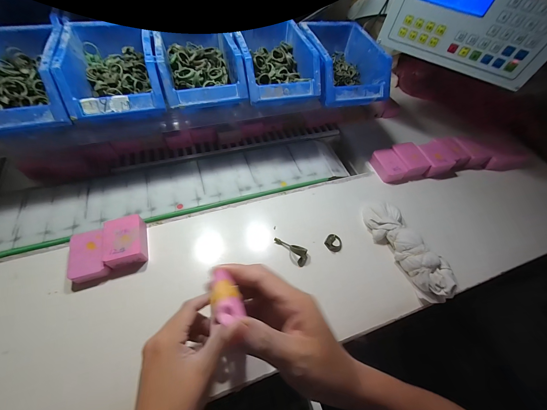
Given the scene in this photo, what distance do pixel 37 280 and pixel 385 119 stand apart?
31.94 inches

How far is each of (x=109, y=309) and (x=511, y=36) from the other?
89.7 cm

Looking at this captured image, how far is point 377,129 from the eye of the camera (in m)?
0.585

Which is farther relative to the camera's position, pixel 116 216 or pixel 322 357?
pixel 116 216

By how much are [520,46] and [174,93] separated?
1.742ft

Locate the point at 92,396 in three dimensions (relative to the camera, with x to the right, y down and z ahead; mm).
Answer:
(-358, 378, 460)

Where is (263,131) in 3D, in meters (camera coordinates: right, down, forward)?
(-0.022, -0.169, 0.527)

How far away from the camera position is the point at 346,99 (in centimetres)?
39.8

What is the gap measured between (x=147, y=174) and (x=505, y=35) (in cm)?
63.7

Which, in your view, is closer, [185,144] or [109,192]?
[109,192]

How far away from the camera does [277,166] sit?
0.469 meters

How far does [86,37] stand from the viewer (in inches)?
14.59

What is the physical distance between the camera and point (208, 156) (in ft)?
1.579

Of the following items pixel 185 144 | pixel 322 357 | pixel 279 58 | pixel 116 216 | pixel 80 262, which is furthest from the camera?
pixel 185 144

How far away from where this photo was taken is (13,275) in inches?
14.87

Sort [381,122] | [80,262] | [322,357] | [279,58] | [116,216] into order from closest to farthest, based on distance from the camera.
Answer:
[322,357]
[80,262]
[116,216]
[279,58]
[381,122]

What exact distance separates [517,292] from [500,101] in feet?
2.123

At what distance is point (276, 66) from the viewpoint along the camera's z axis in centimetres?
42.0

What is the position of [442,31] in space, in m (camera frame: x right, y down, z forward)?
(0.282, -0.290, 0.384)

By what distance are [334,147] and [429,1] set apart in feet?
0.930

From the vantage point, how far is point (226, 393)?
0.277 meters

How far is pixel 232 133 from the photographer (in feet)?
1.635
